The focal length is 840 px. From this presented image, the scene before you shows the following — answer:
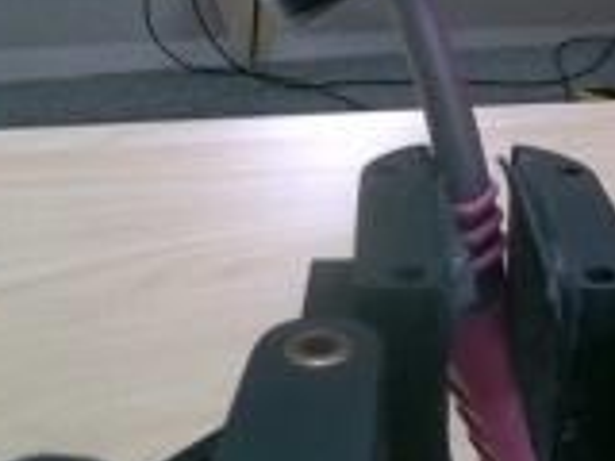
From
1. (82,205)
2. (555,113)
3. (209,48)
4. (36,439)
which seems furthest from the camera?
(209,48)

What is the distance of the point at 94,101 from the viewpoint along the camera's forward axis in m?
1.538

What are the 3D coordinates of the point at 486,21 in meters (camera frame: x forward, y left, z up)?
(1.809, -0.400, 0.469)

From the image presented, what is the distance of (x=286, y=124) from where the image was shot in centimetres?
47.1

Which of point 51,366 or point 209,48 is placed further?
point 209,48

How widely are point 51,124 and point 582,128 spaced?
3.865 feet

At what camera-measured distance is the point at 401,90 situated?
1.658 m

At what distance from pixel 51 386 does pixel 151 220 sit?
97 mm

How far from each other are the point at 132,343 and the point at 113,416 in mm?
35

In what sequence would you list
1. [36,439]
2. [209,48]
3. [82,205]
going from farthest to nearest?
1. [209,48]
2. [82,205]
3. [36,439]

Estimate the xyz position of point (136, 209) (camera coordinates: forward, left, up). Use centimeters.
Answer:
(41.4, 8.1, 1.1)

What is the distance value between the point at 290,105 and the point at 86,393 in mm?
1290

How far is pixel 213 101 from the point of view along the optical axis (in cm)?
157.2

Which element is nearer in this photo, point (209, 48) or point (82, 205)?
point (82, 205)

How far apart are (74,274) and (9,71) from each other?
1.315 m

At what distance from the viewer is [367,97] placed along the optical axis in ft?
5.373

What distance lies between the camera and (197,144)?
452mm

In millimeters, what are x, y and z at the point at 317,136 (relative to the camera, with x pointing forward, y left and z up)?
(467, -6, 53)

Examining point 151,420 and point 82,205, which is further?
point 82,205

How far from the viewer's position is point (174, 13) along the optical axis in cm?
155.5

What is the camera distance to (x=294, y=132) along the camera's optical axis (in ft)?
1.531

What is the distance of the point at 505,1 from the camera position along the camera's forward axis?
5.997ft

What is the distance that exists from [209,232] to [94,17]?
1256mm
